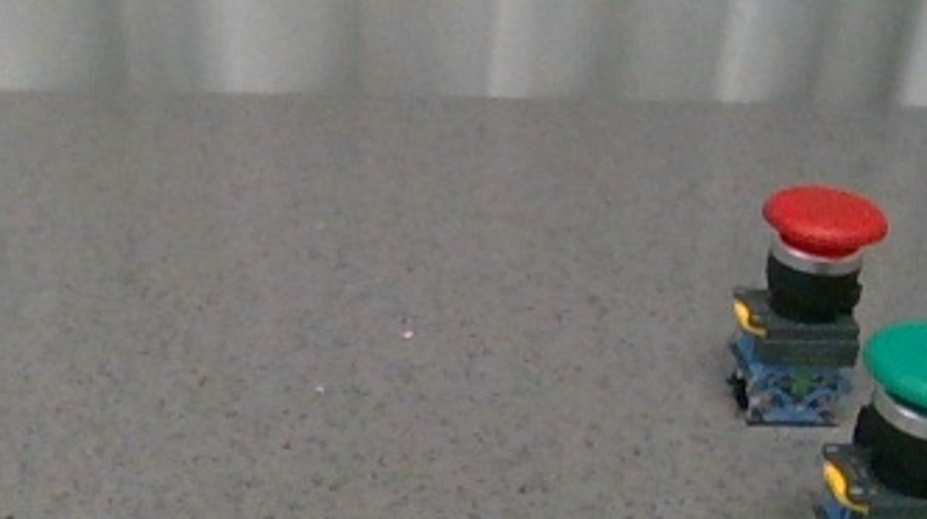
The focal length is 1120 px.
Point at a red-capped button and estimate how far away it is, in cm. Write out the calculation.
Position in the image: (830, 224)
Opposite edges: (763, 210), (886, 234)
Size in the image = sqrt((886 - 763)^2 + (234 - 210)^2) = 125 px
Actual size ≈ 3.7 cm
Depth = focal length * actual size / size in the image = 1120 * 3.7 / 125 = 33.2 cm
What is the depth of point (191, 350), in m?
0.42
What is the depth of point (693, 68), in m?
0.68
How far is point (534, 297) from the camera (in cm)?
45.4
